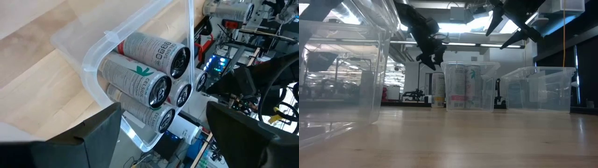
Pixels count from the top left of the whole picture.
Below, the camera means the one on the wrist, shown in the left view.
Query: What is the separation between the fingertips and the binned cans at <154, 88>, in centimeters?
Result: 11 centimeters.
